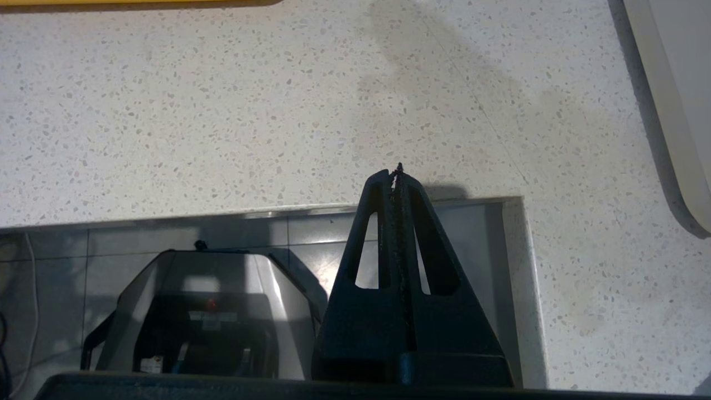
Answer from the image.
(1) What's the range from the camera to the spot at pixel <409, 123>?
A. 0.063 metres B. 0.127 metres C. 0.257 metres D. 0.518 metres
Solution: C
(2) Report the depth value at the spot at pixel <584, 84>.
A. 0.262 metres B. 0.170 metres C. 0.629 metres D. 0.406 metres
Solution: A
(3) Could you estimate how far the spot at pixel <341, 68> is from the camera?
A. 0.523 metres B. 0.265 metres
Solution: B
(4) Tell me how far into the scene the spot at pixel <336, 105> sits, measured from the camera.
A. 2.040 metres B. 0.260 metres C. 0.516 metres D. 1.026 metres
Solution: B
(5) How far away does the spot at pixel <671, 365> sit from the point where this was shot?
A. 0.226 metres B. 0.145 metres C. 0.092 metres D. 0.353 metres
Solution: A
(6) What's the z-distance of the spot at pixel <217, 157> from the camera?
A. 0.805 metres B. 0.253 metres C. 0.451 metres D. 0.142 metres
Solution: B
